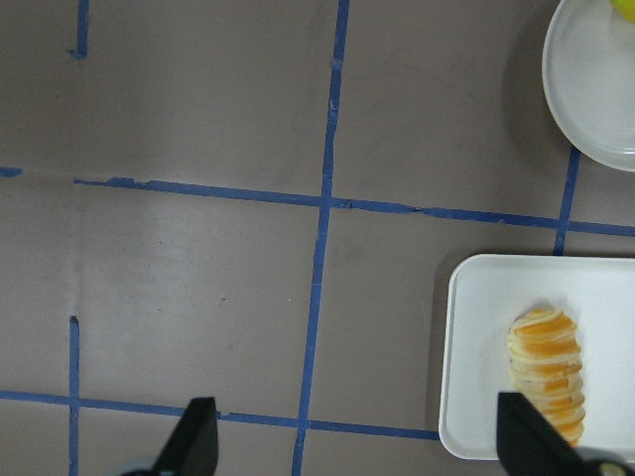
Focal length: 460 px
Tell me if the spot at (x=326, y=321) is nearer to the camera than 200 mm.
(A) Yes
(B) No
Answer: (B)
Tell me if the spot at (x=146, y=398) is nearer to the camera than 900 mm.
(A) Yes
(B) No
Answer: (A)
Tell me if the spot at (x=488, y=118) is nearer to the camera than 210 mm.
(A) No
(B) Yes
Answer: (A)
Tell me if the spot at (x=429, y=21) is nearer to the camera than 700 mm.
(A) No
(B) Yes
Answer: (B)
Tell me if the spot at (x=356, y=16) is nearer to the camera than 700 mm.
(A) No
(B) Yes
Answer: (B)
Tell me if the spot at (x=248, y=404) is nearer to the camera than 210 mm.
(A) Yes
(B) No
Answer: (B)
